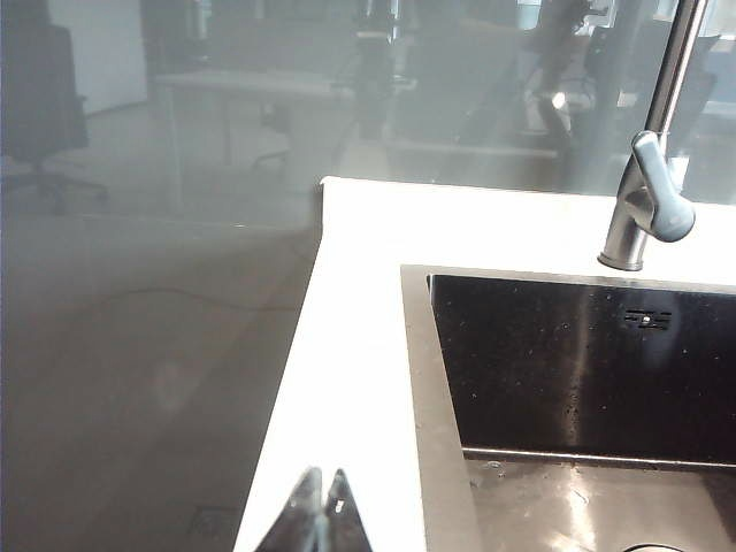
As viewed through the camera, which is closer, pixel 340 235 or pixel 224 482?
pixel 340 235

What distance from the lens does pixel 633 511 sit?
514 mm

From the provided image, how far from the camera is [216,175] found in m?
0.614

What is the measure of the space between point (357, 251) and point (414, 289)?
0.113 metres

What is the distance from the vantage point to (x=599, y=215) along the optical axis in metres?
0.616

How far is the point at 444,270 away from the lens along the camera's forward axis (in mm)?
512

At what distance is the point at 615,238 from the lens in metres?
0.565

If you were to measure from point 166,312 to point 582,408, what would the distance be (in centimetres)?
51.4

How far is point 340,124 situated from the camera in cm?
59.7

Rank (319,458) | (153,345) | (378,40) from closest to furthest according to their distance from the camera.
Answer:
1. (319,458)
2. (378,40)
3. (153,345)

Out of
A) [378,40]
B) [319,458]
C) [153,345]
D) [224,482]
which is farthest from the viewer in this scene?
[224,482]

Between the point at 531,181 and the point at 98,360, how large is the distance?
1.995 ft

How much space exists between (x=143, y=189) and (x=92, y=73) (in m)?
0.132

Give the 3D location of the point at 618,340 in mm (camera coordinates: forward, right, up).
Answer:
(529, 242, -64)

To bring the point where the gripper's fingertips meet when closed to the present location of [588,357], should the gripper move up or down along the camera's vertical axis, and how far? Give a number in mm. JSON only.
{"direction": "down", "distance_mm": 44}

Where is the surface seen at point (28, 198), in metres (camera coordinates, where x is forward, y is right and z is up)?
(0.619, -0.413, 0.093)

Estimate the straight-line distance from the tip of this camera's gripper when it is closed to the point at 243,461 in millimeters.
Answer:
738

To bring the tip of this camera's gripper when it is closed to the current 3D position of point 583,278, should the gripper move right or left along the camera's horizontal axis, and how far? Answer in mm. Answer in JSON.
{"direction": "right", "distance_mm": 214}

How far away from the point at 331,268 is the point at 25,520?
70.9 cm

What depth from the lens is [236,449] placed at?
76.1cm

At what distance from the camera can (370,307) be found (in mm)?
434

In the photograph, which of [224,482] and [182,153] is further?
[224,482]

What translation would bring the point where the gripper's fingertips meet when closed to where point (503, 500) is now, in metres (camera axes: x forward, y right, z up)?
(0.419, 0.132, -0.181)

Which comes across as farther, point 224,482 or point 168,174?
point 224,482

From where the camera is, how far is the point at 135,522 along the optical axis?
816mm

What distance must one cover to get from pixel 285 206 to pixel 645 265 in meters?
0.417

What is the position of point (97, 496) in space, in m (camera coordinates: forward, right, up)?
(0.796, -0.426, -0.333)
